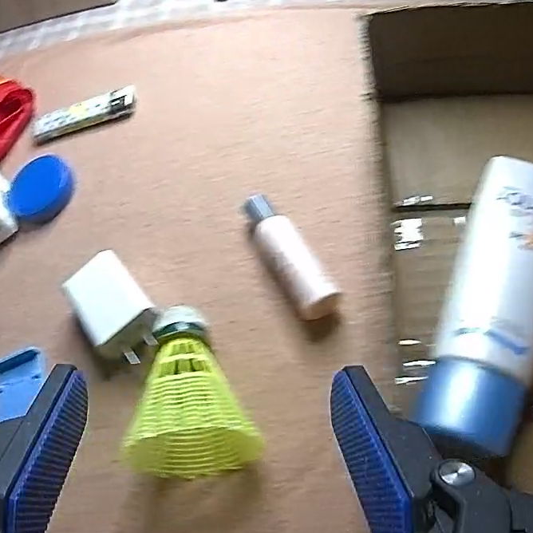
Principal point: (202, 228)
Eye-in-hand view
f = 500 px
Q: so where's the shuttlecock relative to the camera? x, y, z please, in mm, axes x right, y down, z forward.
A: (-5, 57, 171)
